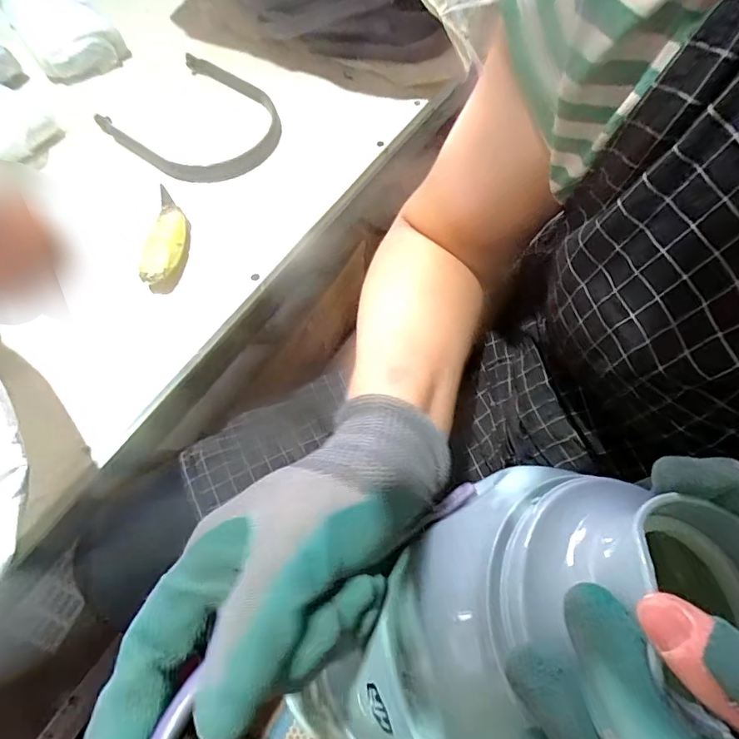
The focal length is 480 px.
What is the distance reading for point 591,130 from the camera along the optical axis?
22.0 centimetres

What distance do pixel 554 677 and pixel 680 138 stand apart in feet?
0.645

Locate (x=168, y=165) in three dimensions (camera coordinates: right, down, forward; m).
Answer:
(-0.233, -0.237, 0.560)

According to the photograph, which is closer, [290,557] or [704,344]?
[290,557]

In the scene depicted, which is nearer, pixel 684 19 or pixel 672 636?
pixel 672 636

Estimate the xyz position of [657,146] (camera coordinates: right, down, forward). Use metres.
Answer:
(0.116, -0.090, 0.196)

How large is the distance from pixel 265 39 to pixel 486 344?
56.6cm

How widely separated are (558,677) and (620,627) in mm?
24

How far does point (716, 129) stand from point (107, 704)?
0.299 m

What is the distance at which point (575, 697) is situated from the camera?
13.8 centimetres

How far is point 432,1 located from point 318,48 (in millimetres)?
176

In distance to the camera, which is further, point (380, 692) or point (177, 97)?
point (177, 97)

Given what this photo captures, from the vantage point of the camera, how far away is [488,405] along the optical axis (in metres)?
0.395

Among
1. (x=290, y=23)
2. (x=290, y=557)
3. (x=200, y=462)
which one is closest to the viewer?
(x=290, y=557)

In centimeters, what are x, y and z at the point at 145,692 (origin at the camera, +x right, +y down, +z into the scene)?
(-7.9, 11.4, 17.1)

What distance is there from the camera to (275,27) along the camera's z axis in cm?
65.4

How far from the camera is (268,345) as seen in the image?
30.94 inches

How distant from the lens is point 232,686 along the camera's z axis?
158 millimetres

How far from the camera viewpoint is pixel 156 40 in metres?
0.669

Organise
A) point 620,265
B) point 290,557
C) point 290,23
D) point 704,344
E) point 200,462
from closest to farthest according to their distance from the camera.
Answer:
point 290,557, point 704,344, point 620,265, point 200,462, point 290,23

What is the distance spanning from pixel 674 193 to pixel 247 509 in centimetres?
21.7

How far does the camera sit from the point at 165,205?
0.535 m

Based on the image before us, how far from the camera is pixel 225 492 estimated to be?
375 millimetres
